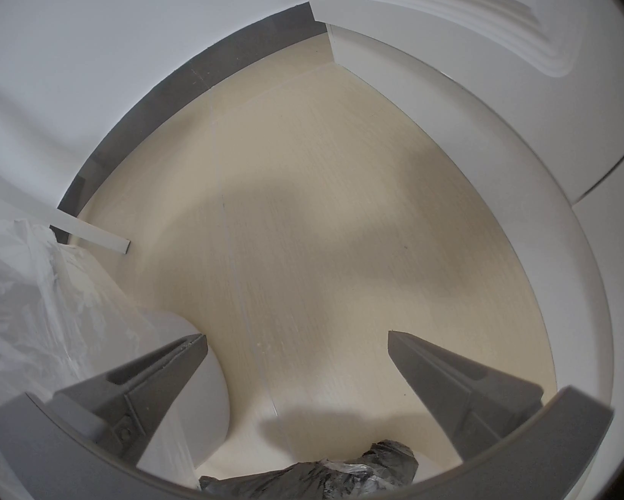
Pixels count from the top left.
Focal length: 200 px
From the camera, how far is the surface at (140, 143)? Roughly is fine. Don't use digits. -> Four hundred two millimetres.
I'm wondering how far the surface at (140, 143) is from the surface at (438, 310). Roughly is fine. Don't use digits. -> Seven hundred forty-five millimetres.
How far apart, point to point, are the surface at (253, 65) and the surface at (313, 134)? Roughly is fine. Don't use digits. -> Three hundred fifty-seven millimetres.
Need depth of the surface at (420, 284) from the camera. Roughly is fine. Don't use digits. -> One hundred fifty-six millimetres.
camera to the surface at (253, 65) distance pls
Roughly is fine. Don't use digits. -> Three hundred fifty-five millimetres.
